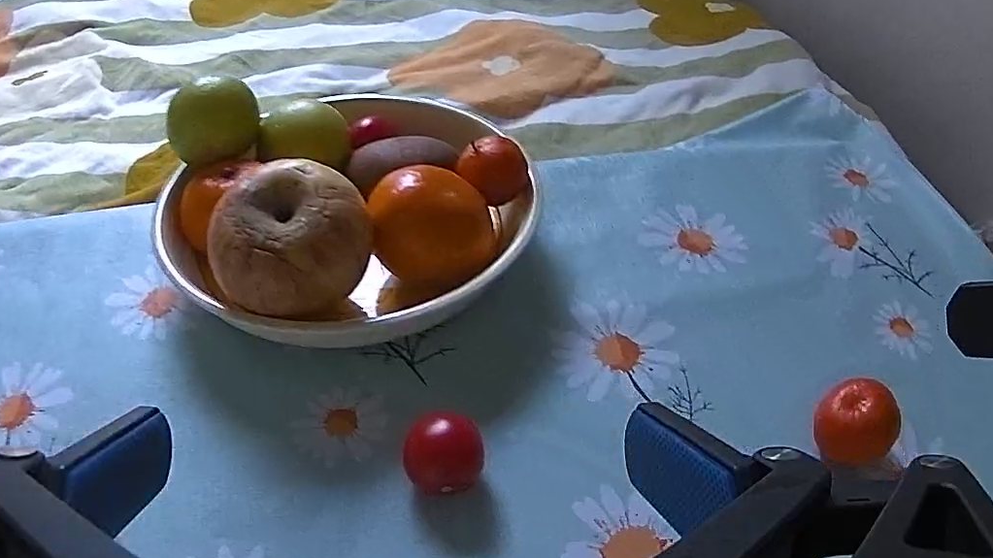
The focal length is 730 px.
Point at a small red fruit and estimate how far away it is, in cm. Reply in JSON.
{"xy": [446, 451], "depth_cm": 26.3}
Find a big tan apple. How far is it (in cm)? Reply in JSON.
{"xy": [287, 243], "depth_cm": 29.3}
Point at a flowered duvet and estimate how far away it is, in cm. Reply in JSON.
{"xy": [409, 33], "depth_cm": 104.1}
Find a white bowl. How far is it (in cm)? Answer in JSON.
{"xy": [510, 256], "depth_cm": 32.4}
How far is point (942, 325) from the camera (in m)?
0.312
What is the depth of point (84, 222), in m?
0.429
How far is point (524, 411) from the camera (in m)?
0.303
